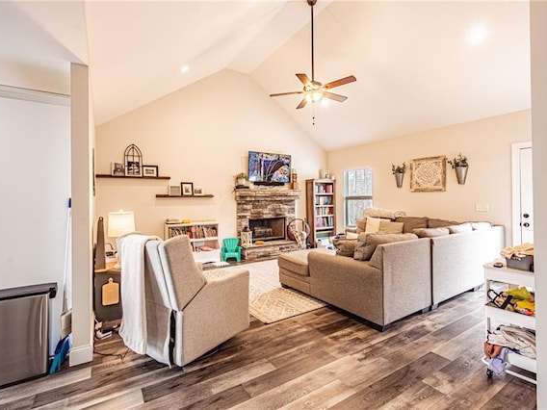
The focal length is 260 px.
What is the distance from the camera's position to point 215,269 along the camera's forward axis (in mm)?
4941

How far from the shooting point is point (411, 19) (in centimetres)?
362

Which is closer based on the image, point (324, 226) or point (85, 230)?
point (85, 230)

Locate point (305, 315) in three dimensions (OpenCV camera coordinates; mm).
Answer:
(359, 1248, 2998)

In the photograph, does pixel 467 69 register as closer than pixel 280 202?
Yes

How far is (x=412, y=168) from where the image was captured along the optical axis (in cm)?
575

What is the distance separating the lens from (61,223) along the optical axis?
2426mm

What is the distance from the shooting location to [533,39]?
42.5 inches

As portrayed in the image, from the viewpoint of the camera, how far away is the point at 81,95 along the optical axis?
2067 mm

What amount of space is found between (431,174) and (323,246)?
9.48 feet

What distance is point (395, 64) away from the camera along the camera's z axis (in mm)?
4368

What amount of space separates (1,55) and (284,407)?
3.14 metres

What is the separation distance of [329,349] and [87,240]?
2.23m

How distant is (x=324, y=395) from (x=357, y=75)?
16.2ft

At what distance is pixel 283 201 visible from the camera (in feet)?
21.8

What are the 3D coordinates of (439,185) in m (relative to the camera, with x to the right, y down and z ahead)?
(3.25, -0.39, 5.30)

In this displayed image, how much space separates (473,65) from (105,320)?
583 cm

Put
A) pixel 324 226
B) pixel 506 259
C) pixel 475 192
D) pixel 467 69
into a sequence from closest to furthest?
1. pixel 506 259
2. pixel 467 69
3. pixel 475 192
4. pixel 324 226

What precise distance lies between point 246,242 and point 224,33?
3959 mm

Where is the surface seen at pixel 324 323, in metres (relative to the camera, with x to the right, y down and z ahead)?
(0.52, 1.25, 2.79)

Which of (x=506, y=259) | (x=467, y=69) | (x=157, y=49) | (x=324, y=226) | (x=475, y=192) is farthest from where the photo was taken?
(x=324, y=226)

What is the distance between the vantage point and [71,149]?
6.65ft

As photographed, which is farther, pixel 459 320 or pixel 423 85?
pixel 423 85
